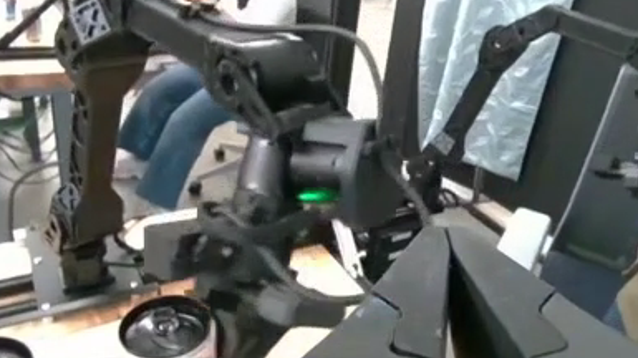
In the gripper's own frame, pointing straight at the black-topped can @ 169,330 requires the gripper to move down.
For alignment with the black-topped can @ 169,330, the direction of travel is left.
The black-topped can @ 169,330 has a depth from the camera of 33 cm.
